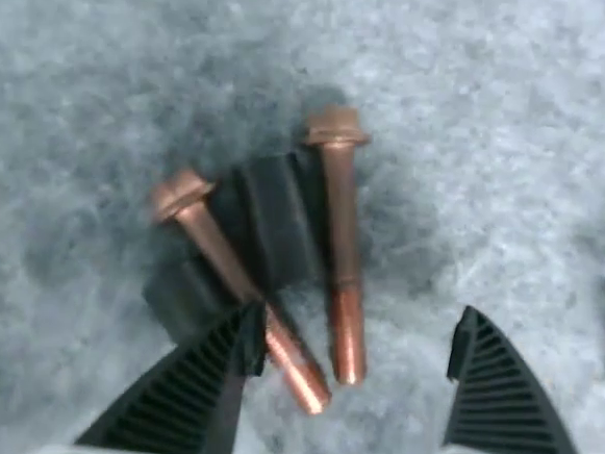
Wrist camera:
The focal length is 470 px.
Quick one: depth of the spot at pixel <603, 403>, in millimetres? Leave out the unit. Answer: 136
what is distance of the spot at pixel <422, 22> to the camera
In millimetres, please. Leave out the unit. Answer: 140
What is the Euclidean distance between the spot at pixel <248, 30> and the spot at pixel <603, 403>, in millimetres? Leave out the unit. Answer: 149
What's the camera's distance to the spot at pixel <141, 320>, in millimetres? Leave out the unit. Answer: 129
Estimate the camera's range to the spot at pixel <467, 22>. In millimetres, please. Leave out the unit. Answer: 141
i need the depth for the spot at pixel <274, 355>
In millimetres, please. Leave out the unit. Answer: 125
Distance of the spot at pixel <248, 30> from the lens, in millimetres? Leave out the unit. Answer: 136
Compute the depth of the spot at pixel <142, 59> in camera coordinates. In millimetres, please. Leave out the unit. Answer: 133
